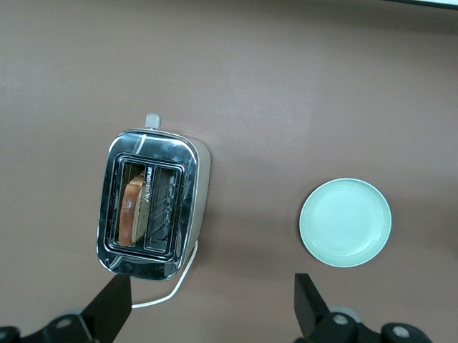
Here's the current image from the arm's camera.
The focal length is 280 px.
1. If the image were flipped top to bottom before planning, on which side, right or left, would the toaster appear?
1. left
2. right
1
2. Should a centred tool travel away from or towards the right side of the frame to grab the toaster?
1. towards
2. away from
2
